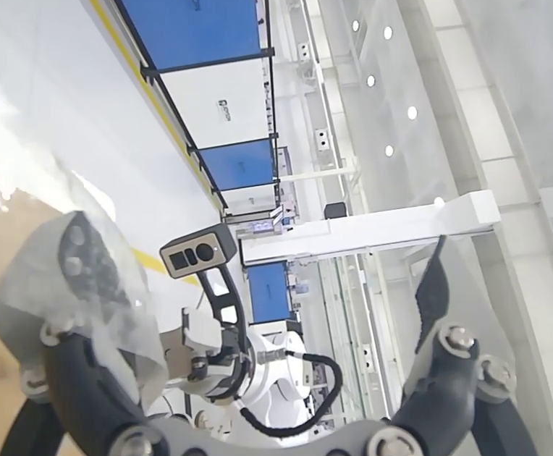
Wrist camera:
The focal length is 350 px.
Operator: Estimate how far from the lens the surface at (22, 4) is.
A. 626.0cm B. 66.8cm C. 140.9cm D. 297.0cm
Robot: C.
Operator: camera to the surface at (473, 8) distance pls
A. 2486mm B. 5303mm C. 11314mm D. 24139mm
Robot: B.
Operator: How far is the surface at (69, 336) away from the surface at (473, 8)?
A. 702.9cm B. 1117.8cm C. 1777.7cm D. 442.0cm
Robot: A.
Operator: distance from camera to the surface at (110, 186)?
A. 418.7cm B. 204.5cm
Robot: B.
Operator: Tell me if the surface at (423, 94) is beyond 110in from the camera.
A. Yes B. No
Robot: A.
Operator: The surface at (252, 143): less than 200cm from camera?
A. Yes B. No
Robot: B.
